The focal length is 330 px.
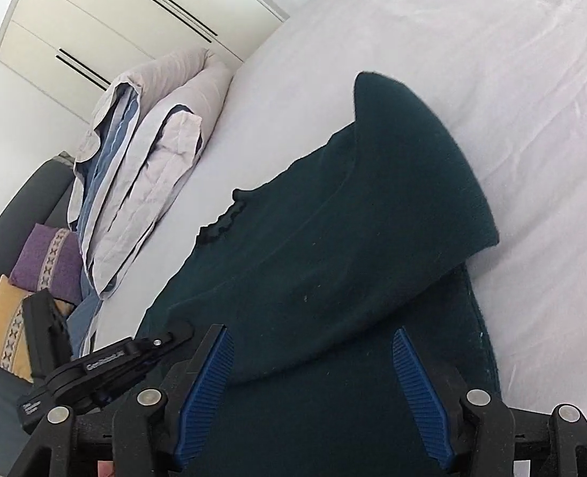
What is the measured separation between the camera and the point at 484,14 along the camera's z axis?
0.245 metres

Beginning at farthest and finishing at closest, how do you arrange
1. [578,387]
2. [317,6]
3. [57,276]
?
[57,276] > [317,6] > [578,387]

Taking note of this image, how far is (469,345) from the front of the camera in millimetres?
131

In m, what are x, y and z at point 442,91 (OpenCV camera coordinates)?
(0.123, -0.126, 0.241)

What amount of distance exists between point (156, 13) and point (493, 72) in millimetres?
2670

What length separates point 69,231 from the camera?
138.1 centimetres

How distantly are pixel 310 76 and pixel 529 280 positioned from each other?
486mm

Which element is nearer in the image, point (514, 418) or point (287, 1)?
point (514, 418)

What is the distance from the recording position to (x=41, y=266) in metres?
1.214

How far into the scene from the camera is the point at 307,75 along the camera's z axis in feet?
1.736

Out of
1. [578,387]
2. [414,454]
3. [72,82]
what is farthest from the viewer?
[72,82]

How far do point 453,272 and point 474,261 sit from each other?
0.014 meters

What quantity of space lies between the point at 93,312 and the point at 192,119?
0.799 meters

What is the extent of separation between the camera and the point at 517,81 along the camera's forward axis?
0.594 ft

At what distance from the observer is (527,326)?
117 mm

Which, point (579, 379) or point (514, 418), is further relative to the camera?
point (579, 379)

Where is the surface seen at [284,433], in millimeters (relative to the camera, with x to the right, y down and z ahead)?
(-7, 119, 178)

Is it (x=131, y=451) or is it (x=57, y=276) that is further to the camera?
(x=57, y=276)

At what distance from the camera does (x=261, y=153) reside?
480 millimetres

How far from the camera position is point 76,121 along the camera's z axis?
7.654 ft

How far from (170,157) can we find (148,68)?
29.4cm

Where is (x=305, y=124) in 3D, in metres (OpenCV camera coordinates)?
(0.014, -0.148, 0.413)

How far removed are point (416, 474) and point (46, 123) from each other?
10.250 ft
